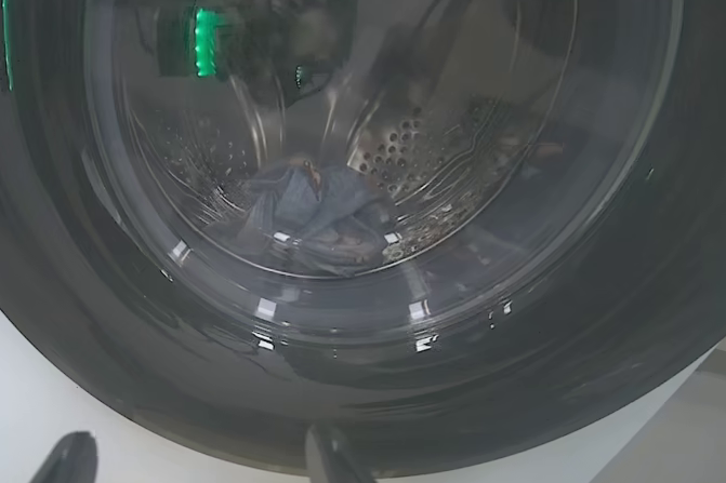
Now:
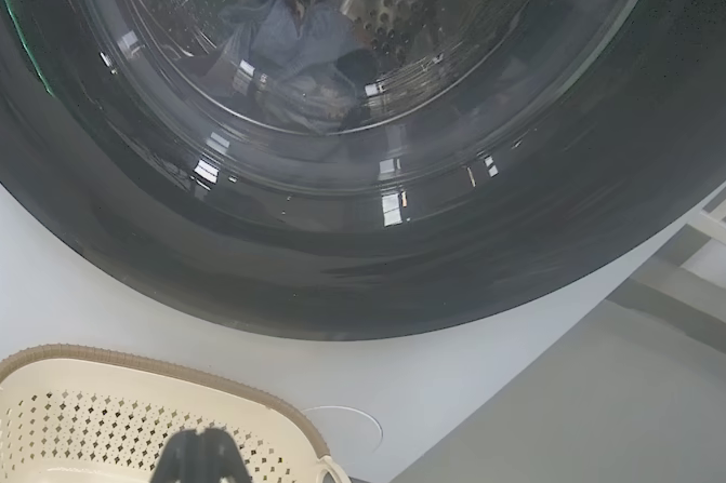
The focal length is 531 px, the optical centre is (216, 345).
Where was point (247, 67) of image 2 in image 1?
[280, 237]
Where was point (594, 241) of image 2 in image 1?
[643, 363]
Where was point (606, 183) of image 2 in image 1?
[644, 310]
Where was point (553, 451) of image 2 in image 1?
out of view
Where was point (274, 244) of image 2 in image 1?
[321, 397]
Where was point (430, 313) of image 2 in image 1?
[487, 447]
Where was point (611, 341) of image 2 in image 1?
[681, 408]
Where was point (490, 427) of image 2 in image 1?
out of view
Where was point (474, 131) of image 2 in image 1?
[500, 269]
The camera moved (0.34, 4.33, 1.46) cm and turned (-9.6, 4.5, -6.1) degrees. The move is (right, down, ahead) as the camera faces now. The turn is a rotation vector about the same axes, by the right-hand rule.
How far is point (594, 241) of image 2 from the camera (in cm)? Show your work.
Match in image 1: (643, 363)
Lens distortion: too large to triangulate
Estimated depth: about 29.7 cm
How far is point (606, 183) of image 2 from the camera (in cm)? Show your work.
Match in image 1: (644, 310)
Lens distortion: too large to triangulate
Estimated depth: about 27.5 cm
